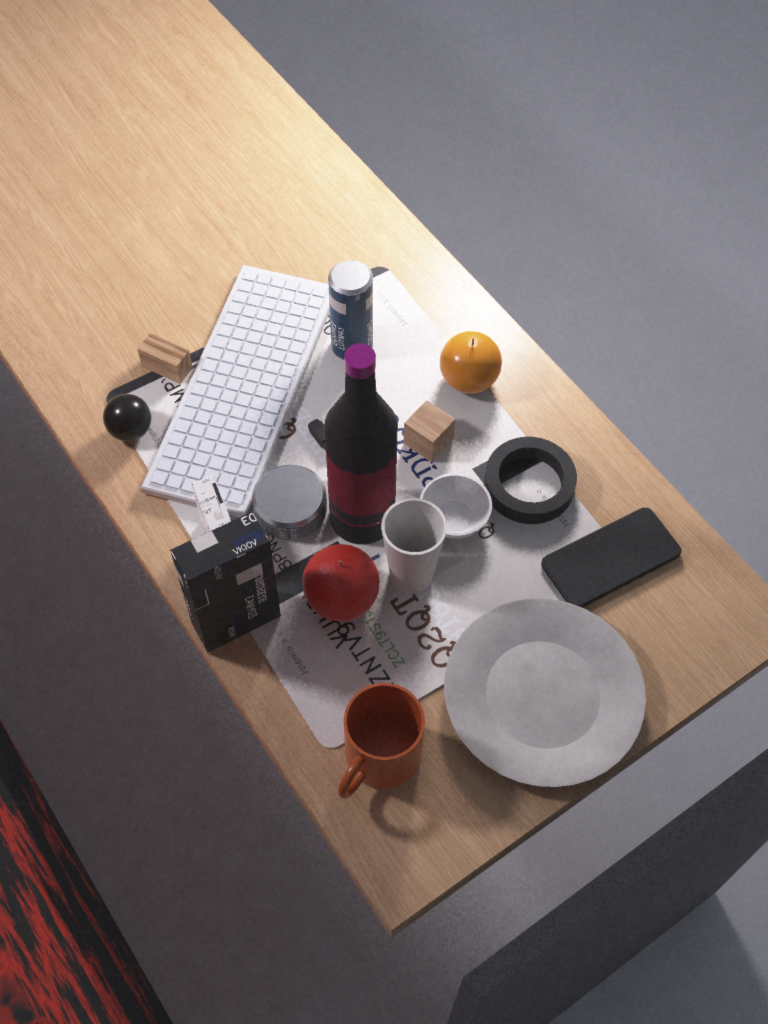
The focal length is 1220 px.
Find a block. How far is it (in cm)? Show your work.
Location: (165, 358)
Edge pixels: (139, 346), (190, 369)
Size in pixels = sqrt((190 - 139)**2 + (369 - 346)**2) = 56 px
Physical size ~ 6.7 cm
Distance from the camera = focal length * physical size / size in pixels = 1220 * 6.7 / 56 = 146.0 cm
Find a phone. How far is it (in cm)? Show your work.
Location: (611, 557)
Edge pixels: (597, 530), (624, 584)
Size in pixels = sqrt((624 - 597)**2 + (584 - 530)**2) = 60 px
Physical size ~ 7.2 cm
Distance from the camera = focal length * physical size / size in pixels = 1220 * 7.2 / 60 = 146.4 cm
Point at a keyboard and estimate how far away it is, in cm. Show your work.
Location: (241, 389)
Edge pixels: (193, 372), (289, 410)
Size in pixels = sqrt((289 - 193)**2 + (410 - 372)**2) = 103 px
Physical size ~ 13.2 cm
Distance from the camera = focal length * physical size / size in pixels = 1220 * 13.2 / 103 = 156.3 cm
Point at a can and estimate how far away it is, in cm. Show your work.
Location: (350, 306)
Edge pixels: (329, 310), (372, 310)
Size in pixels = 372 - 329 = 43 px
Physical size ~ 5.1 cm
Distance from the camera = focal length * physical size / size in pixels = 1220 * 5.1 / 43 = 144.7 cm
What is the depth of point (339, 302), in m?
1.441
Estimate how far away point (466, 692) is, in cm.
130.0
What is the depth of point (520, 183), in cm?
283.0
